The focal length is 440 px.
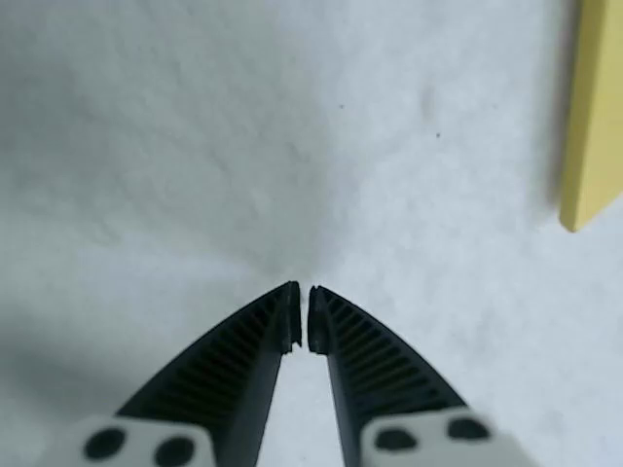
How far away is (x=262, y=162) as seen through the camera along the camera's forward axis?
12.4 centimetres

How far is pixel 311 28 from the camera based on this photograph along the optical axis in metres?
0.109

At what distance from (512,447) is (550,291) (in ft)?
0.258

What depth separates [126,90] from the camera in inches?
4.62

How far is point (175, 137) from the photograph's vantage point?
0.122 meters

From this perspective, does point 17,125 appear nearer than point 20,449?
Yes

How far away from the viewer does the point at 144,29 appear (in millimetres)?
111

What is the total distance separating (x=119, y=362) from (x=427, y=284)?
0.110 meters

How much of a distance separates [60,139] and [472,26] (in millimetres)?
112

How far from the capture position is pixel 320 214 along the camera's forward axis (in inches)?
5.08

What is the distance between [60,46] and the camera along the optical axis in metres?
0.113

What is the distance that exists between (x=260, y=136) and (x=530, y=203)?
0.078 meters

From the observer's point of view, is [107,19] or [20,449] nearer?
[107,19]

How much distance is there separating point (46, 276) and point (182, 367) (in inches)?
2.96

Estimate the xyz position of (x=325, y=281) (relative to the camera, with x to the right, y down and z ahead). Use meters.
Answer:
(0.006, 0.017, 0.139)

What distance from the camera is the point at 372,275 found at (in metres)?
0.137

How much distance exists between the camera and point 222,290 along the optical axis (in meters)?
0.143

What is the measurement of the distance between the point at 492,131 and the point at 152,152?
9.2cm

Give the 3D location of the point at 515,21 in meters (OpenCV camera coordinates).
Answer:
(0.050, -0.049, 0.105)

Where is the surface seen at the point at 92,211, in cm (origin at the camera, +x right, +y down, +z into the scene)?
(-6.3, -0.5, 13.2)

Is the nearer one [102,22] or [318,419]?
[102,22]
